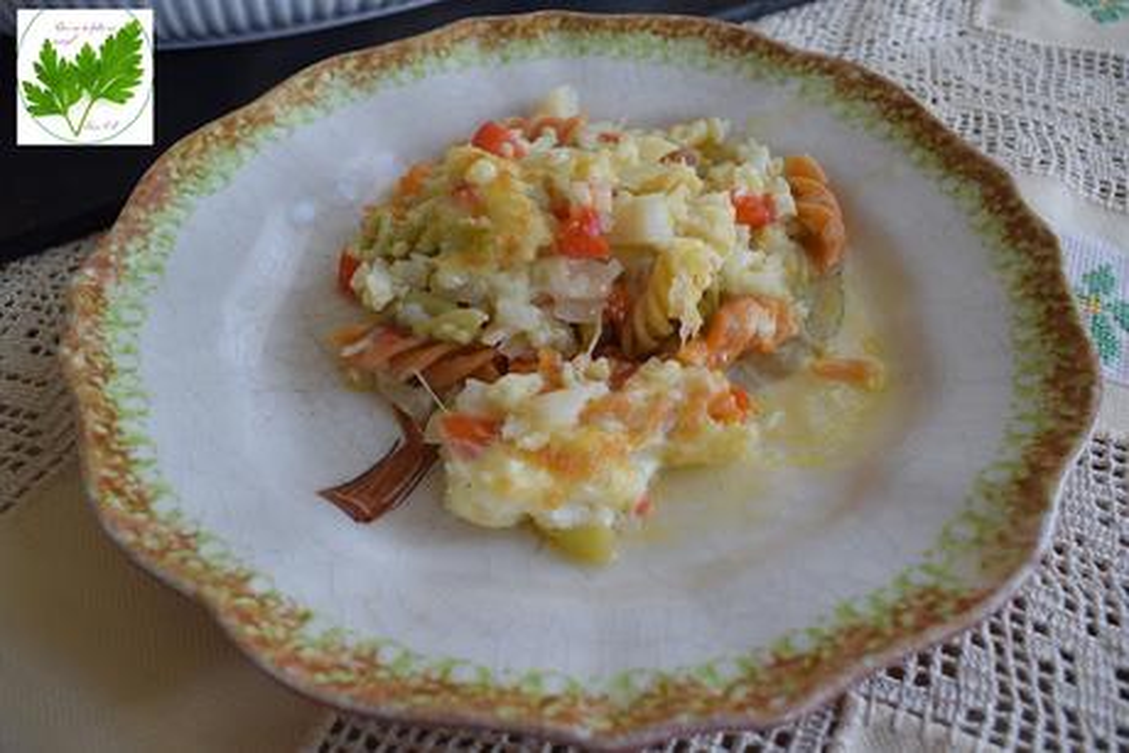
Between the food on plate at (585, 312) and point (573, 67), the more distant from the lens is point (573, 67).
The range from the camera to point (720, 337) is 402 millimetres.
The depth of point (671, 550) is 366 millimetres.
